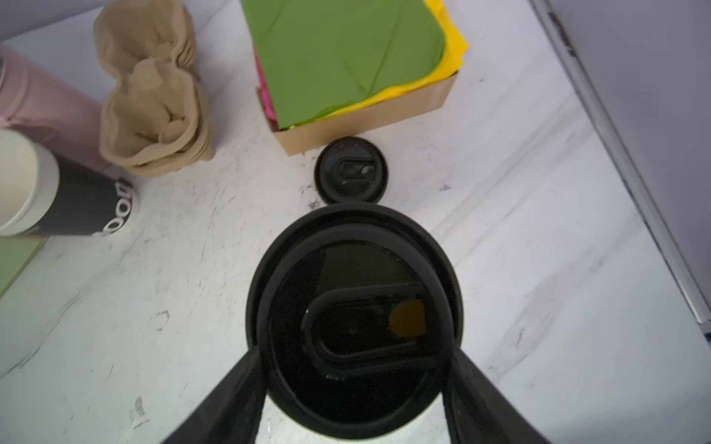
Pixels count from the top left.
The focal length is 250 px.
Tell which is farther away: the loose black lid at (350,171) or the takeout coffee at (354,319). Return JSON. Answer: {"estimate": "loose black lid"}
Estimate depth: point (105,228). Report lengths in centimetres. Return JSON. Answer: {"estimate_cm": 28.1}
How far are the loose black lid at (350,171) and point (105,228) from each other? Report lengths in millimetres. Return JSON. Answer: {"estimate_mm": 283}
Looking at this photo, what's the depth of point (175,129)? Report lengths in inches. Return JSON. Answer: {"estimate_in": 12.0}
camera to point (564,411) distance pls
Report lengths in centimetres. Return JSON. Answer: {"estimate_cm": 24.9}
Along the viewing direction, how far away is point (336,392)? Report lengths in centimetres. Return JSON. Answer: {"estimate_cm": 9.3}
